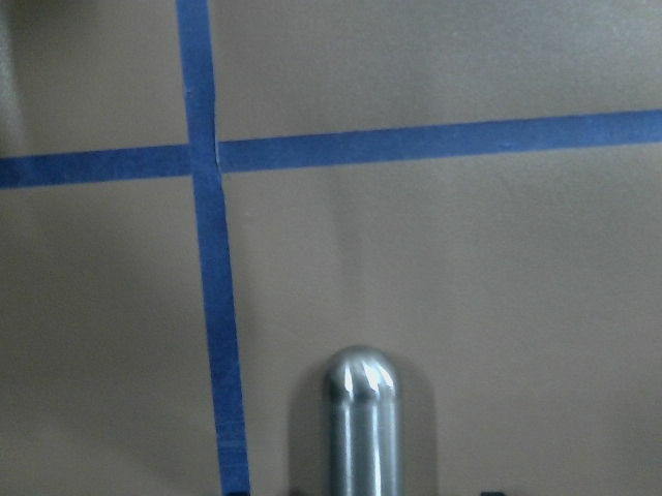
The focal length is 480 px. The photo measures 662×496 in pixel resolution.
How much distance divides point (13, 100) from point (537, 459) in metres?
0.203

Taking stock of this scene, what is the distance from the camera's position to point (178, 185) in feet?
0.498

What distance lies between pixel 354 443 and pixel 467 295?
5.8cm

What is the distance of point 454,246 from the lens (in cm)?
15.0

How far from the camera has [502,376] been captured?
0.153 meters

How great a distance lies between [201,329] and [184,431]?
35 mm

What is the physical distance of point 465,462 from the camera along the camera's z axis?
0.511 ft

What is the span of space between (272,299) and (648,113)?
0.128 meters

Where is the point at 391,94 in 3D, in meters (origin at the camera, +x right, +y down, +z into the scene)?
(0.018, -0.048, 0.147)

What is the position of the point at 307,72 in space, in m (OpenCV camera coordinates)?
(-0.007, -0.055, 0.148)

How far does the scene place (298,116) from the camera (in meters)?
0.149

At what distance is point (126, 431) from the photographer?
159 millimetres

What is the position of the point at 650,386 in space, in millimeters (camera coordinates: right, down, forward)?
(101, 43, 152)

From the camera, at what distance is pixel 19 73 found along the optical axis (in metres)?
0.150

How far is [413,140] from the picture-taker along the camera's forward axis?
148 mm

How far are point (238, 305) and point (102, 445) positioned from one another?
0.067 m

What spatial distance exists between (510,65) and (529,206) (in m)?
0.043

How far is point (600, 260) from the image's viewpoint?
5.87 inches
